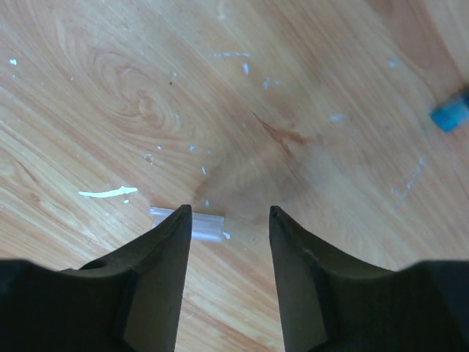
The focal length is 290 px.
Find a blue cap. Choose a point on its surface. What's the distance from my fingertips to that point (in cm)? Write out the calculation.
Where the fingertips would meet: pixel (220, 211), depth ~ 14.9 cm
Blue cap: pixel (449, 114), depth ~ 11.8 cm
Forward = object depth - fingertip depth = 11.8 - 14.9 = -3.1 cm
Right of the fingertips ~ 9.7 cm
Down from the fingertips ~ -4.4 cm
Distance = sqrt(forward**2 + right**2 + down**2) = sqrt((-3.1)**2 + 9.7**2 + (-4.4)**2) = 11.1 cm
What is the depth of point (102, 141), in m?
0.140
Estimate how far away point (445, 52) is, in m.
0.110
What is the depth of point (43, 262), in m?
0.194
